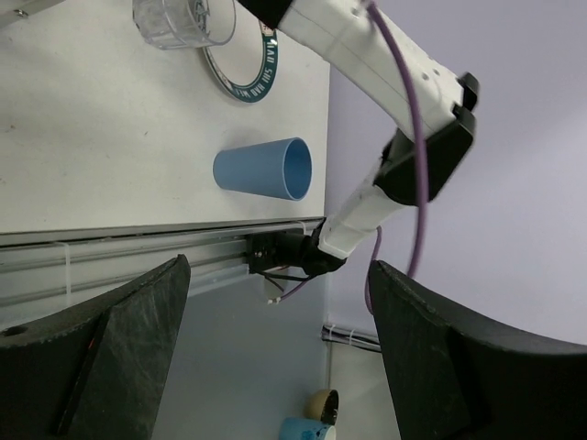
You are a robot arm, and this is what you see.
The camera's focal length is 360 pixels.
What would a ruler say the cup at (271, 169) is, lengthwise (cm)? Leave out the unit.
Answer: 14.4
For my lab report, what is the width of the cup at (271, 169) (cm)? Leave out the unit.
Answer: 6.9
